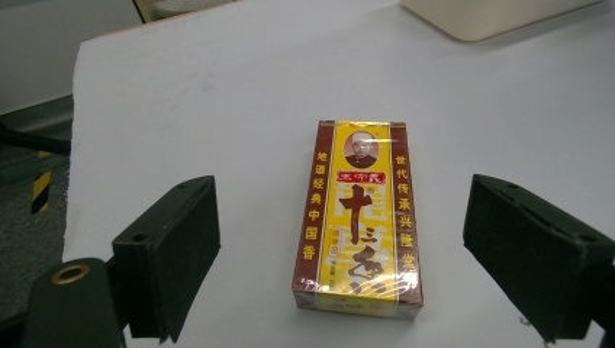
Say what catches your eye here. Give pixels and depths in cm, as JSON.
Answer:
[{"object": "box", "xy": [361, 218], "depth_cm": 16.6}]

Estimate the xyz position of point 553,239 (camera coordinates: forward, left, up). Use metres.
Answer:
(0.066, -0.052, -0.014)

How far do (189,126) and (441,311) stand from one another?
22.5 centimetres

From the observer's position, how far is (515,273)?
78mm

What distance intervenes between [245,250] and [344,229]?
62 mm

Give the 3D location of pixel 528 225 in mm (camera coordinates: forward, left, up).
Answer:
(73, -51, -12)

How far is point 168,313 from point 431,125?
0.738 feet

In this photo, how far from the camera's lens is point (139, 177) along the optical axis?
0.229m

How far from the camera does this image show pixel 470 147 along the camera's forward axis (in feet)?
0.736

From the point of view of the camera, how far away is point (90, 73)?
0.332m

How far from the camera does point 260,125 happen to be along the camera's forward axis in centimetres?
25.8

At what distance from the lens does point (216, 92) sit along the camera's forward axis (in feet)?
0.960

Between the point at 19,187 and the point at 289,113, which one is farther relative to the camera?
the point at 19,187

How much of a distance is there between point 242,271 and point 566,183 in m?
0.208

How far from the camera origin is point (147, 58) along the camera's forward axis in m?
0.344

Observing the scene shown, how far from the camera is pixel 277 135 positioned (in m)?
0.248

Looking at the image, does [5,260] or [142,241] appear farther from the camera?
[5,260]

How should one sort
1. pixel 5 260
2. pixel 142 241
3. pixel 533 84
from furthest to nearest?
pixel 5 260 > pixel 533 84 > pixel 142 241
